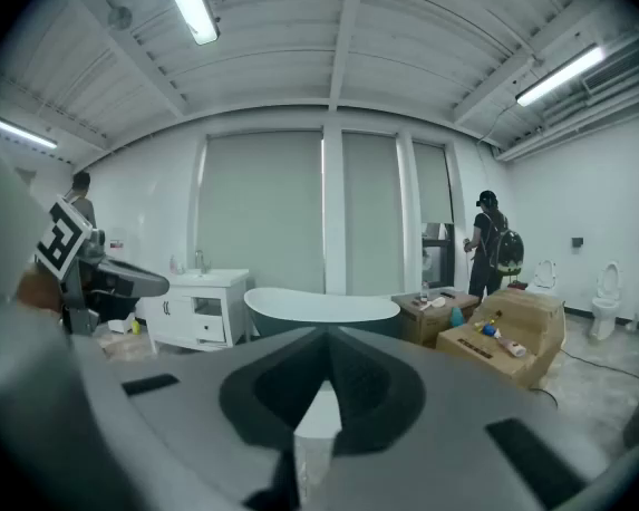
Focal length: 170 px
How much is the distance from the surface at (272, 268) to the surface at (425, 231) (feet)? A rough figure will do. 7 feet
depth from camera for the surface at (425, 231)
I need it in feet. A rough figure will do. 7 feet
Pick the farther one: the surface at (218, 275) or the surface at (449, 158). the surface at (449, 158)
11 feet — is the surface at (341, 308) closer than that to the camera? yes
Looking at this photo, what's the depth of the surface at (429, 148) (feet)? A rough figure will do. 6 feet
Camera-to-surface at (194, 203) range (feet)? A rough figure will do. 6 feet
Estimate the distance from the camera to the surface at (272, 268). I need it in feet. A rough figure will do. 6 feet
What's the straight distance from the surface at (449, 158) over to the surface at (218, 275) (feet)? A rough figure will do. 11 feet
